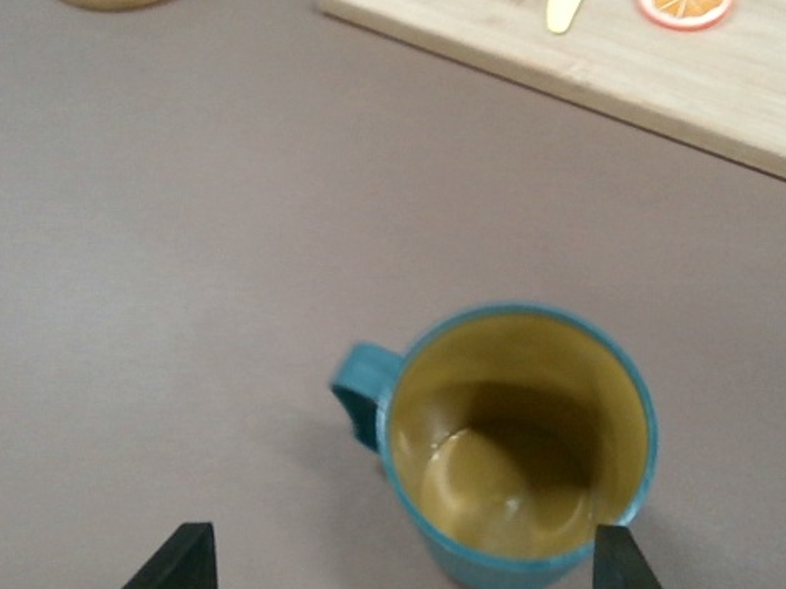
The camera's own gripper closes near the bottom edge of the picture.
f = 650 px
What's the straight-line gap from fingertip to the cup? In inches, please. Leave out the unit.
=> 5.0
